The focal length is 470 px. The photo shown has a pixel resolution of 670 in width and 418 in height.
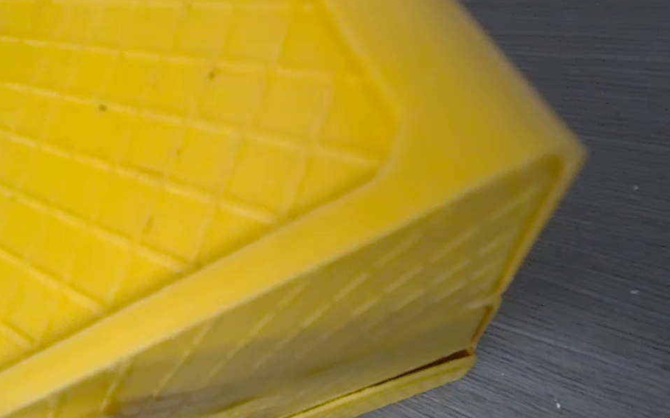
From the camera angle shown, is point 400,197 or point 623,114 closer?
point 400,197

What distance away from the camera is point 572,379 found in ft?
0.825

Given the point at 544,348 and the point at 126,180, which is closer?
the point at 126,180

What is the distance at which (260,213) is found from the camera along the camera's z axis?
0.199ft

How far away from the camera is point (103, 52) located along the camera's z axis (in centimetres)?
7.6

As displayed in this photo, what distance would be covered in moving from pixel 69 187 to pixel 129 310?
2.7cm

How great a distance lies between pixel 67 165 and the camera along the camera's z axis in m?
0.071

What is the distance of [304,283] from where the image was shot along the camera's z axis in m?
0.057

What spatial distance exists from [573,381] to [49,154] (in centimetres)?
24.5

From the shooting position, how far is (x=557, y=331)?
259 millimetres

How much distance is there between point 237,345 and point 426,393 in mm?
209

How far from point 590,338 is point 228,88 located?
235 millimetres

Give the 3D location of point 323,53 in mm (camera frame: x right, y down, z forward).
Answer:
(-2, -19, 65)

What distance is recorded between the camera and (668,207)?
0.271 m

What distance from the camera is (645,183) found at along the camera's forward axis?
0.907ft

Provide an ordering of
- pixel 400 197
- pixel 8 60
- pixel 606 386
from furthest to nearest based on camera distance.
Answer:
pixel 606 386
pixel 8 60
pixel 400 197

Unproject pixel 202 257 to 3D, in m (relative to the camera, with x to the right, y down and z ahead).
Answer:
(-0.018, 0.006, 0.061)

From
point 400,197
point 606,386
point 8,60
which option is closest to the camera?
point 400,197

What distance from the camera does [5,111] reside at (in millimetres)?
78

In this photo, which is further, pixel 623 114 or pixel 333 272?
pixel 623 114

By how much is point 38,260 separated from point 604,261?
0.845 feet

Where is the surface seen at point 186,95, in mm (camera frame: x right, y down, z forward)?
(-22, -16, 68)

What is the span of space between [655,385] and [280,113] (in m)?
0.239
